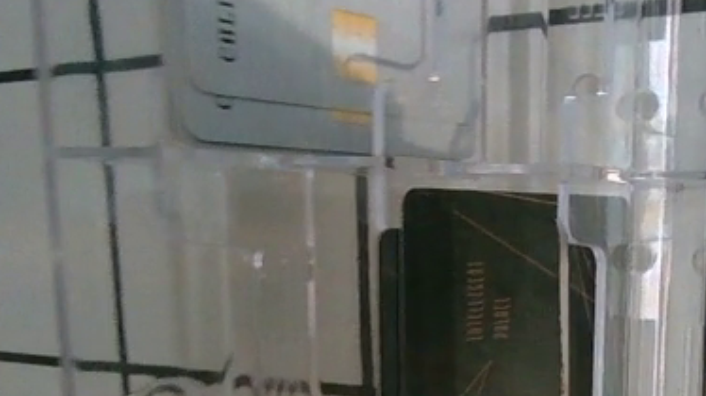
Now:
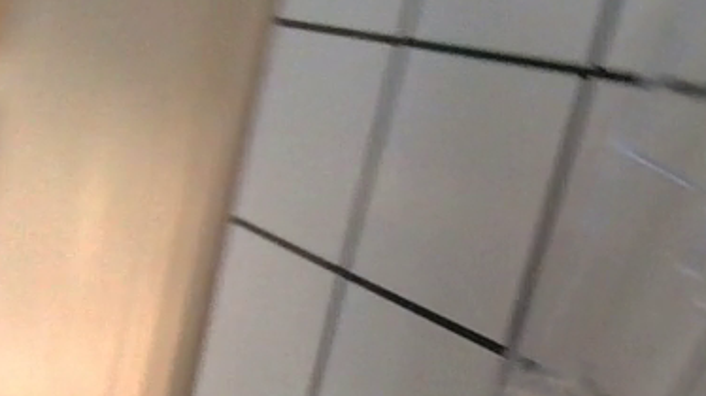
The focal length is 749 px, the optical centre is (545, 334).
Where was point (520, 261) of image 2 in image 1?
[99, 274]
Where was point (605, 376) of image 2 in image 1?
[209, 354]
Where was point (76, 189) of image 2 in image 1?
out of view
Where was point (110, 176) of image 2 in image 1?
out of view
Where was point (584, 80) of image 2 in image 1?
[93, 78]
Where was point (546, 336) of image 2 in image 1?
[147, 338]
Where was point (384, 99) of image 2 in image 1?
out of view
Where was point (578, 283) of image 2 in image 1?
[157, 276]
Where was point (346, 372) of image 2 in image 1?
out of view
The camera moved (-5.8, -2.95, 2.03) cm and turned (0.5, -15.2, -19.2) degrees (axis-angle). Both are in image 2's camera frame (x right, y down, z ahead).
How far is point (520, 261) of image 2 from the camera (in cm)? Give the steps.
In image 1: (99, 274)
Lens distortion: small
With the camera's turn undone = (99, 274) rotated by (-0.5, 15.2, 19.2) degrees = (371, 189)
Parallax in x = 371 − 520 = -149 px
Pixels from centre = 371 − 545 = -174 px
Depth = (focal length × move right − pixels from centre × move ahead) / parallax = (749 × (-5.8) − (-174) × 2.03) / (-149) = (-4344.2 − (-353.22)) / (-149) = -3990.98 / (-149) = 26.8 cm
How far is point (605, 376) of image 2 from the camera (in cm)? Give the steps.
In image 1: (209, 354)
Lens distortion: small
With the camera's turn undone = (209, 354) rotated by (-0.5, 15.2, 19.2) degrees = (434, 287)
Parallax in x = 434 − 605 = -171 px
Pixels from centre = 434 − 545 = -111 px
Depth = (focal length × move right − pixels from centre × move ahead) / parallax = (749 × (-5.8) − (-111) × 2.03) / (-171) = (-4344.2 − (-225.33)) / (-171) = -4118.87 / (-171) = 24.1 cm
